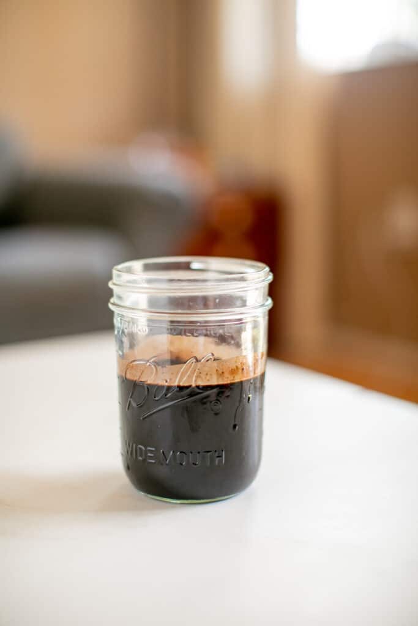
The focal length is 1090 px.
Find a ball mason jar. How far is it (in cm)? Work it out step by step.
Position in the image: (190, 373)
Edge pixels: (190, 257), (192, 500)
Apparent span = sqrt((192 - 190)^2 + (500 - 257)^2) = 243 px
Physical span: about 12.4 cm
Distance from the camera = focal length * physical span / apparent span = 1090 * 12.4 / 243 = 55.6 cm
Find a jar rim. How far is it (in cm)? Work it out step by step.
Position in the image: (189, 275)
Edge pixels: (112, 276), (270, 274)
Apparent span = sqrt((270 - 112)^2 + (276 - 274)^2) = 158 px
Physical span: about 8.7 cm
Distance from the camera = focal length * physical span / apparent span = 1090 * 8.7 / 158 = 60.0 cm
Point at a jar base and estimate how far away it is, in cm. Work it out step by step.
Position in the image: (188, 501)
Edge pixels: (139, 493), (236, 495)
Apparent span = sqrt((236 - 139)^2 + (495 - 493)^2) = 97 px
Physical span: about 5.0 cm
Distance from the camera = focal length * physical span / apparent span = 1090 * 5.0 / 97 = 56.2 cm
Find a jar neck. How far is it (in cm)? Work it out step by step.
Position in the image: (190, 288)
Edge pixels: (109, 285), (267, 288)
Apparent span = sqrt((267 - 109)^2 + (288 - 285)^2) = 158 px
Physical span: about 8.2 cm
Distance from the camera = focal length * physical span / apparent span = 1090 * 8.2 / 158 = 56.6 cm
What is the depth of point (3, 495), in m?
0.57
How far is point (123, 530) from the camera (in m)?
0.53
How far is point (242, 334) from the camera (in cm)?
55.9
